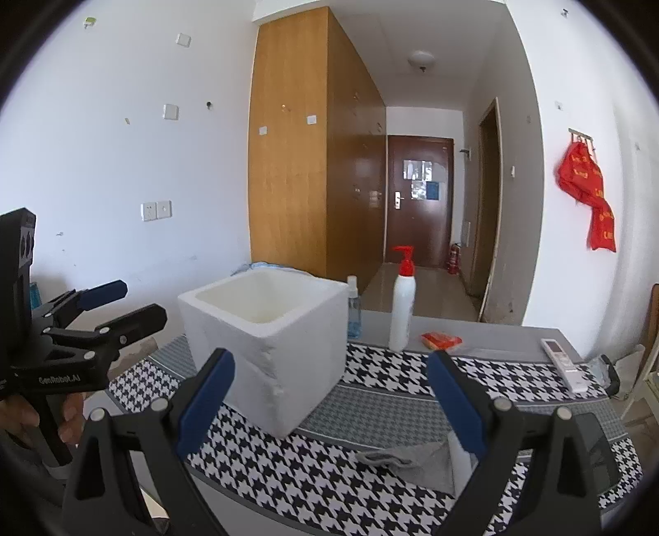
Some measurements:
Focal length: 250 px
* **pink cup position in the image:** Not in the image.
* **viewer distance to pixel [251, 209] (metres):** 1.65
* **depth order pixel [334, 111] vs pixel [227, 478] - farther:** pixel [334, 111]
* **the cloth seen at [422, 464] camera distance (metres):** 0.21
